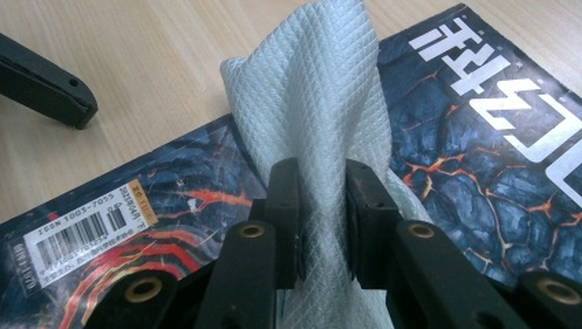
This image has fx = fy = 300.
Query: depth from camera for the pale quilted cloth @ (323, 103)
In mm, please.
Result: ~83 millimetres
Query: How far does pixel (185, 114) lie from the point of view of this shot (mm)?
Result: ~135 millimetres
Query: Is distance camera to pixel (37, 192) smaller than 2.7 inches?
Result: no
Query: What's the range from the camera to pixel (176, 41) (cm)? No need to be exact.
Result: ~15 centimetres
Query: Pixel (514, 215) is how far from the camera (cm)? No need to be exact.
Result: ~12 centimetres
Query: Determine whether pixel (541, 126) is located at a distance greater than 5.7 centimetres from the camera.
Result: yes
